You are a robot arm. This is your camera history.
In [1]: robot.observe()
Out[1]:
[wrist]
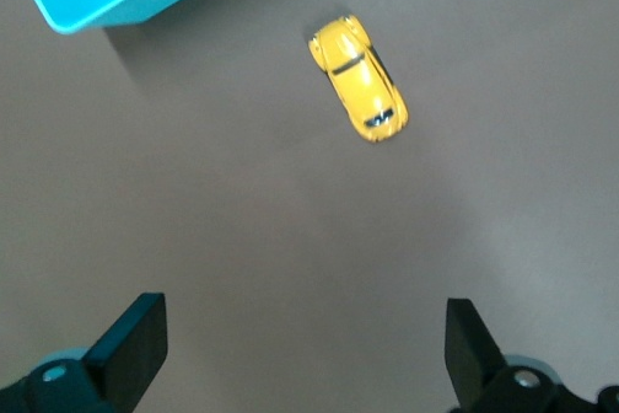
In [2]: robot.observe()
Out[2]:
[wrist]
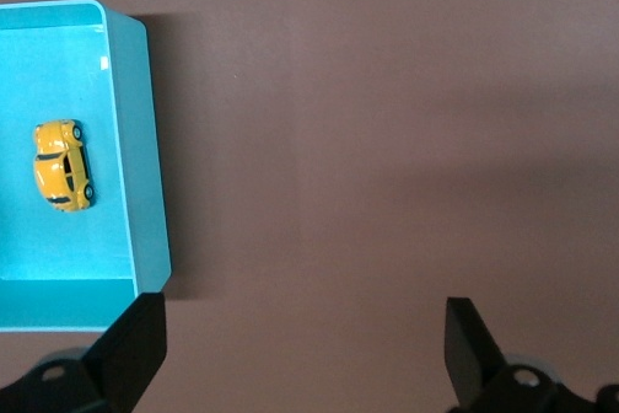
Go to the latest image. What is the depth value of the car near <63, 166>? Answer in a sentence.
The distance between the camera and the car near <63, 166> comes out to 51.9 centimetres.
